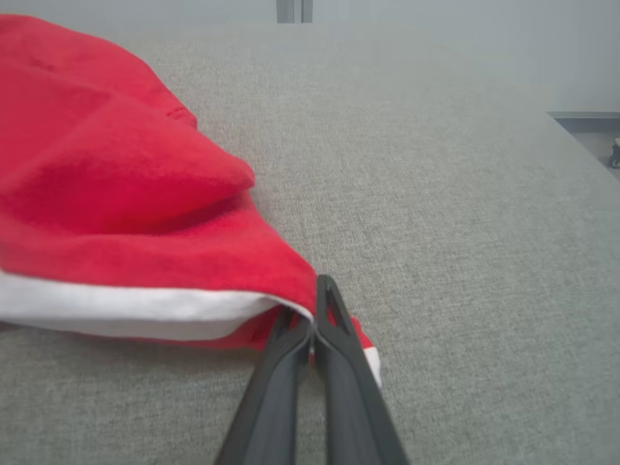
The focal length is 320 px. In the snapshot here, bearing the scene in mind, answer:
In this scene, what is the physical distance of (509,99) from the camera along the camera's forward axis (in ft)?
0.811

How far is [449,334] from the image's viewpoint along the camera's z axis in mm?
121

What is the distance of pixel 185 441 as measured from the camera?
0.097 metres

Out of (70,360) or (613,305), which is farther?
(613,305)

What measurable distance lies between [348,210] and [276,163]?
0.049 m

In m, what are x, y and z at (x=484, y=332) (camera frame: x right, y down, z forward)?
(0.068, 0.040, 0.122)

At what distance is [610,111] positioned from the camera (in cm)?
86.3

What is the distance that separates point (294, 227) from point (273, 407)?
3.83 inches

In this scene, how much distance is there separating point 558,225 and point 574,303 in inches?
1.81

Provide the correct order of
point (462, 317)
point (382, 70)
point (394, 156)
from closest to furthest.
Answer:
1. point (462, 317)
2. point (394, 156)
3. point (382, 70)

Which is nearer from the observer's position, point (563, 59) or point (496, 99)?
point (496, 99)

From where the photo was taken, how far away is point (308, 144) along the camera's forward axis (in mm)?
188

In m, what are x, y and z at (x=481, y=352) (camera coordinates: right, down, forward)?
(0.065, 0.046, 0.117)

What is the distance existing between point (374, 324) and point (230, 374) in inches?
2.24

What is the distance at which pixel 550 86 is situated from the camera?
0.797m

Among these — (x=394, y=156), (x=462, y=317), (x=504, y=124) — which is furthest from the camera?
(x=504, y=124)

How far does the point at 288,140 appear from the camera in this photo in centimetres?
19.0

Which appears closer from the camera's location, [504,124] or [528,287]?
[528,287]

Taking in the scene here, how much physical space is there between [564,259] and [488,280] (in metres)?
0.043

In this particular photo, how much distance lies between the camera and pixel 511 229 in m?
0.155

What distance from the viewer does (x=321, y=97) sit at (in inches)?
8.87

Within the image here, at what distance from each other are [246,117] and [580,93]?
39.11 inches

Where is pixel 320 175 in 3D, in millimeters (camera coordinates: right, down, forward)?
(5, -30, 172)
